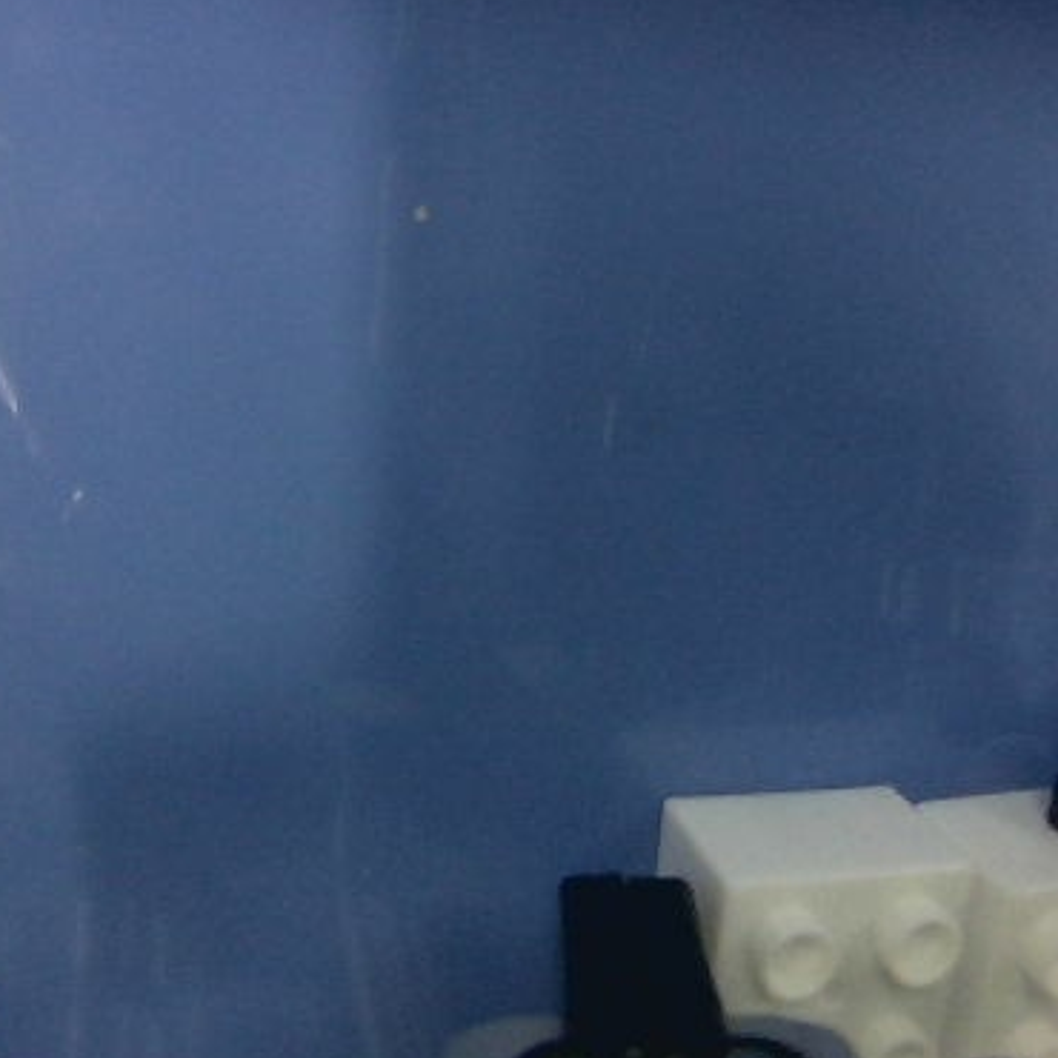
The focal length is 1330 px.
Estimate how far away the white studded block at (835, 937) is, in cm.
16.2
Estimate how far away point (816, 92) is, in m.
0.149
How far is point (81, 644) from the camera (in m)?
0.144
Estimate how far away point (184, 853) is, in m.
0.154
